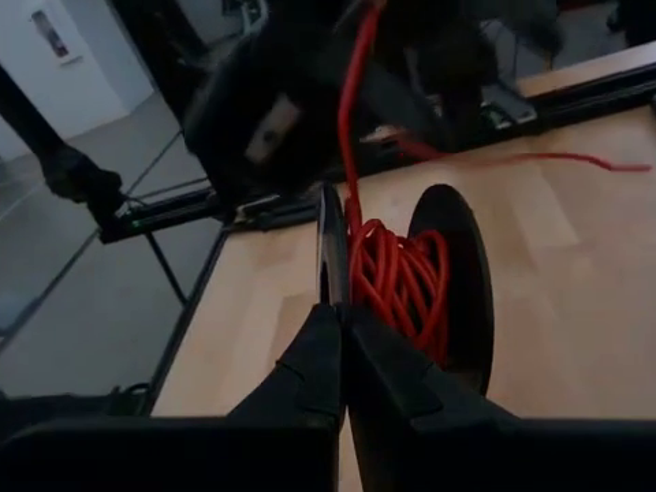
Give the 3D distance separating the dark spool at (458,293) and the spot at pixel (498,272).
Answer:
approximately 325 mm
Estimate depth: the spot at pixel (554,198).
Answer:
approximately 482 mm
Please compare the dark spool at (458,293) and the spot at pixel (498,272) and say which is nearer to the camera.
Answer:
the dark spool at (458,293)
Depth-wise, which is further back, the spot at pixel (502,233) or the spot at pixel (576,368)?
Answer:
the spot at pixel (502,233)
